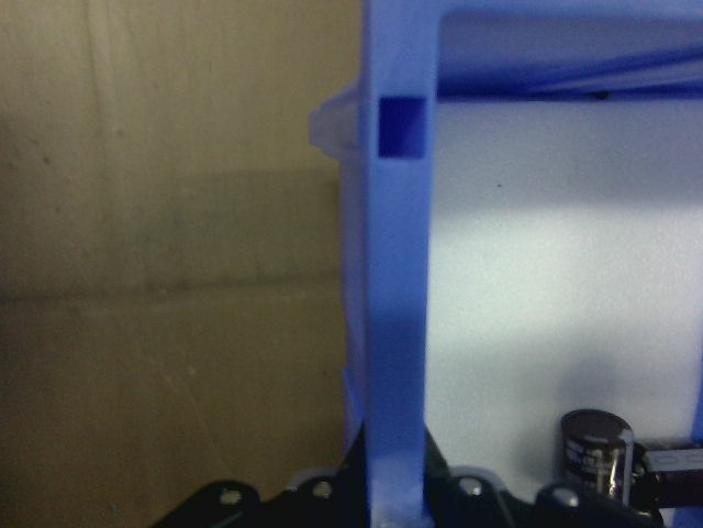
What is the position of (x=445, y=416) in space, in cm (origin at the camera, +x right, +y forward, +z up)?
(3.9, 22.1, -6.7)

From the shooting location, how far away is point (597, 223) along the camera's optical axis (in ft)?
0.667

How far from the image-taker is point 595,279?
0.688 feet

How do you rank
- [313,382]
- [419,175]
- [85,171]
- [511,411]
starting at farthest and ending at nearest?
[313,382] > [85,171] > [511,411] > [419,175]

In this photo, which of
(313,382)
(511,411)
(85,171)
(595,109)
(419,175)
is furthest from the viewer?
(313,382)

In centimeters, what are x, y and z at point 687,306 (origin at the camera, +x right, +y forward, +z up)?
(14.3, 21.9, -1.9)

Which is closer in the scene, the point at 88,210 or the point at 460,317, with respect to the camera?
the point at 460,317

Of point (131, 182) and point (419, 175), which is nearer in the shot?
point (419, 175)

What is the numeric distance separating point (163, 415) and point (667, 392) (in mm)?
266

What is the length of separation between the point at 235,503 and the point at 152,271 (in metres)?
0.205

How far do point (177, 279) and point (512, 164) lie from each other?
19.1 centimetres

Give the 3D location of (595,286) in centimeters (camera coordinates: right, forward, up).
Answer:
(9.9, 21.0, -1.0)

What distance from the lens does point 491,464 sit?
0.231 m

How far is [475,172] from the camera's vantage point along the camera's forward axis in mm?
193

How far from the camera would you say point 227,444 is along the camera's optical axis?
309mm

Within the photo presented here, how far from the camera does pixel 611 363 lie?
0.725 feet

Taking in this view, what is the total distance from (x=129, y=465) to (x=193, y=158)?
18.5 cm

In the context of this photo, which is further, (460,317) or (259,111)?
(259,111)

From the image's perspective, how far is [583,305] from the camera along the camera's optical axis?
21.2cm

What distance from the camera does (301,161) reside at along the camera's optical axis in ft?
0.934

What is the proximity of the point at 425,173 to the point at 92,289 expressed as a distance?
0.835 ft

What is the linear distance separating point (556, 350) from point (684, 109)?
108 millimetres

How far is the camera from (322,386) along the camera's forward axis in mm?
311
